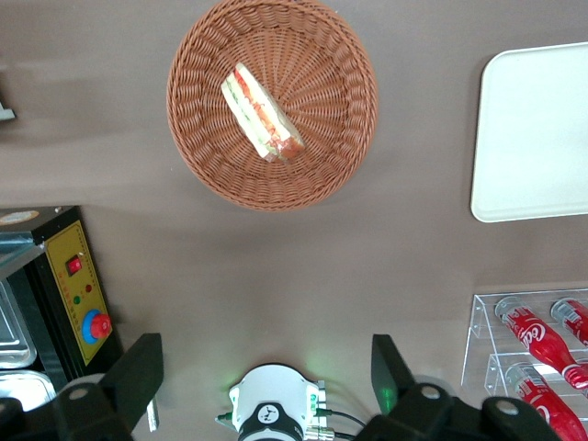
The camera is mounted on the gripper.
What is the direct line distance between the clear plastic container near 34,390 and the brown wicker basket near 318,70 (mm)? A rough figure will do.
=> 693 millimeters.
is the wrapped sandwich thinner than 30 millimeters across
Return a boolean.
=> False
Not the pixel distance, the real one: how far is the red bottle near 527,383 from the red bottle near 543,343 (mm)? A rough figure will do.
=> 83 millimeters.
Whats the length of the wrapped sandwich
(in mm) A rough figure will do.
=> 146 millimeters.
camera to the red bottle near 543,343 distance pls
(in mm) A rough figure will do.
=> 569 millimeters.
